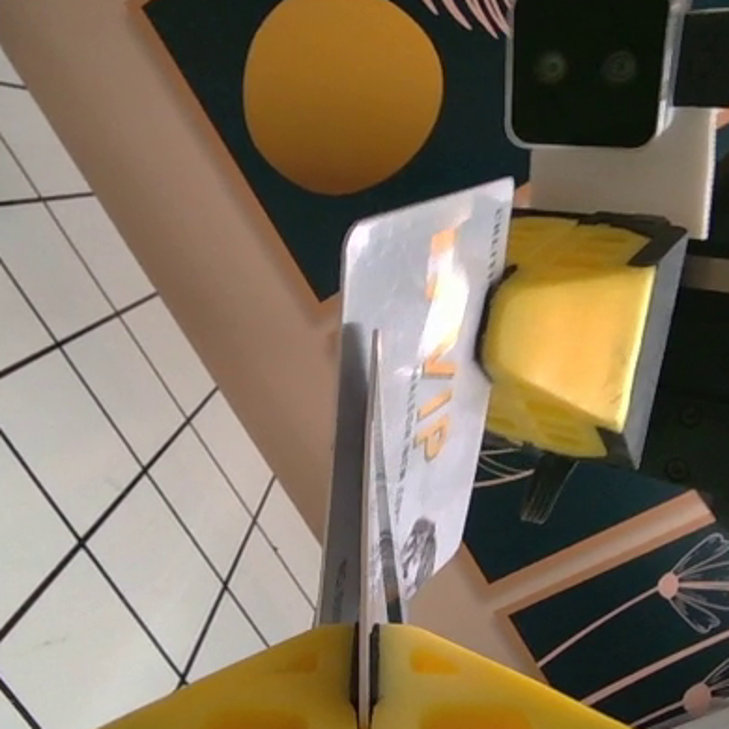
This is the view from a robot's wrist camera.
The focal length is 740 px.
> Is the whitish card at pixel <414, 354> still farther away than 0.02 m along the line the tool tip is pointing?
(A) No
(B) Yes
B
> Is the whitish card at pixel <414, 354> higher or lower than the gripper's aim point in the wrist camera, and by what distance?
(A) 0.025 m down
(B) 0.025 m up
B
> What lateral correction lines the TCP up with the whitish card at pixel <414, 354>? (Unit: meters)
0.008 m right.
